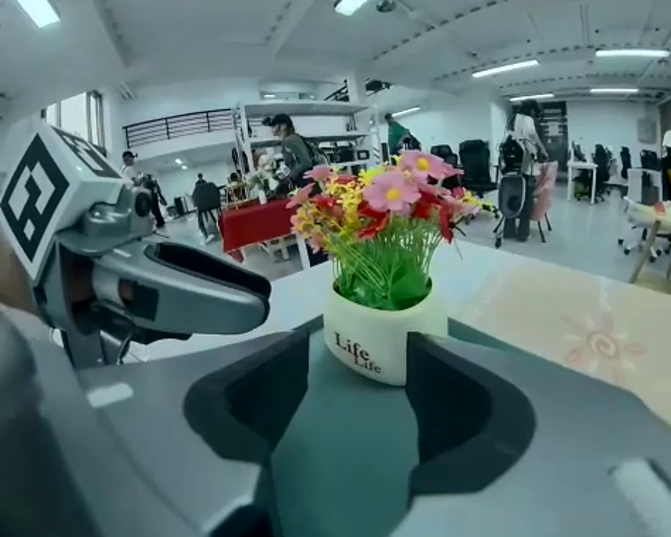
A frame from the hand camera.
Let me know the depth of the white pot seen at (382, 350).
(A) 6.9 cm
(B) 10.9 cm
(C) 17.2 cm
(C)
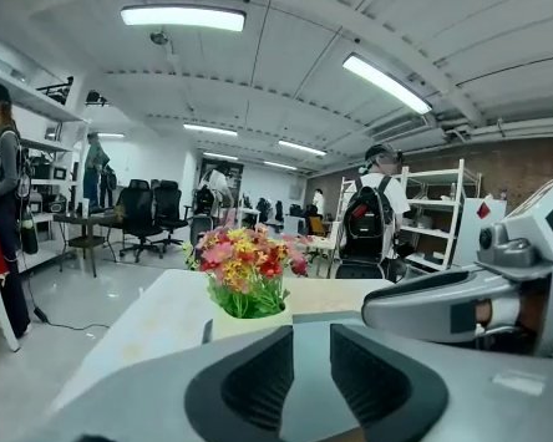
Let me know the depth of the flower seen at (243, 269).
(A) 41.9 cm
(B) 21.7 cm
(C) 11.3 cm
(B)
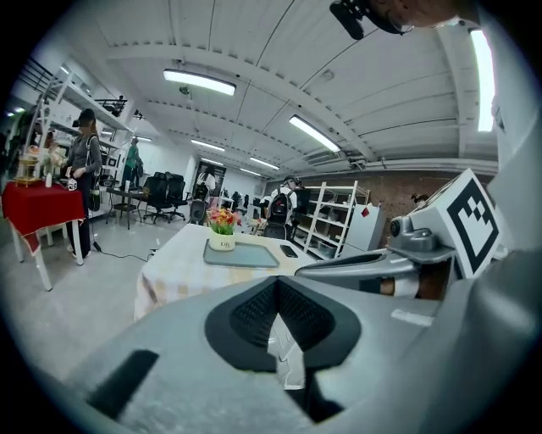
Let me know the depth of point (378, 233).
(A) 138.8 cm
(B) 90.6 cm
(C) 59.2 cm
(D) 212.6 cm
(D)
